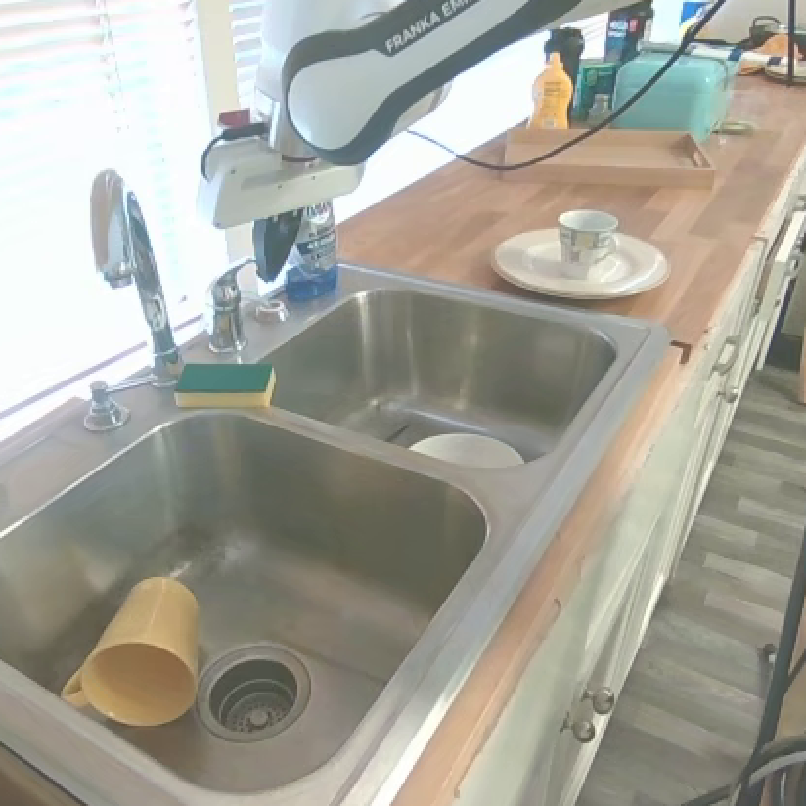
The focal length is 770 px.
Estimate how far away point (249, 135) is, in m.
0.720
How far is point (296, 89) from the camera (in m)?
0.591
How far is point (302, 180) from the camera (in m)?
0.790
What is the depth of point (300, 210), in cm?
82.8
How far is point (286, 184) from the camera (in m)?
0.778
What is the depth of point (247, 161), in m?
0.722
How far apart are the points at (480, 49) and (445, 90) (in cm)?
14.4
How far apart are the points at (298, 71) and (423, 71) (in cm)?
9.9
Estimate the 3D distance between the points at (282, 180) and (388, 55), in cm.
23.7
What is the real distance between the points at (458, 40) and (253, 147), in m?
0.260
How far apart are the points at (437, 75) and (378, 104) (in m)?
0.049
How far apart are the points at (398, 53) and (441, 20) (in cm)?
3.8
